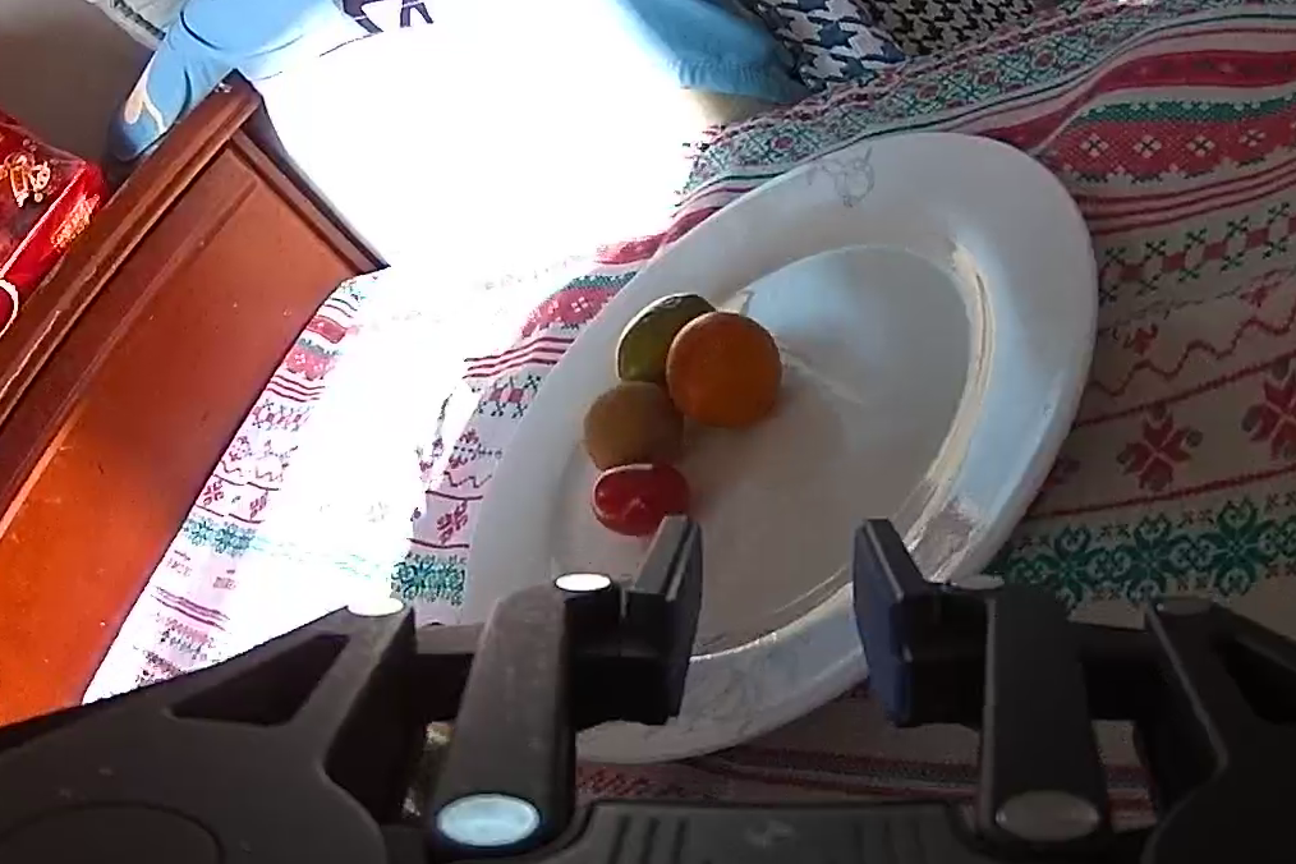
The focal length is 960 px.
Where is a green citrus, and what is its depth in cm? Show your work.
Location: (651, 331)
Opposite edges: (625, 382), (688, 294)
Size in pixels = √((688 - 625)² + (382 - 294)²) = 108 px
Actual size ≈ 3.2 cm
Depth = focal length · actual size / size in pixels = 960 · 3.2 / 108 = 28.4 cm
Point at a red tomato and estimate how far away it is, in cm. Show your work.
Location: (637, 495)
Opposite edges: (593, 509), (690, 493)
Size in pixels = √((690 - 593)² + (509 - 493)²) = 98 px
Actual size ≈ 2.6 cm
Depth = focal length · actual size / size in pixels = 960 · 2.6 / 98 = 25.5 cm
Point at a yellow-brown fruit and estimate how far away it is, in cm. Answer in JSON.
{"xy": [629, 424], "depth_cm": 26.0}
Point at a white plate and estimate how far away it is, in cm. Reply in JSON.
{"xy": [986, 381], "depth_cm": 21.1}
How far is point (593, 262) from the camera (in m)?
0.39
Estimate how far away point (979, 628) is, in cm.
9.4
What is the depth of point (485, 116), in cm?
45.1
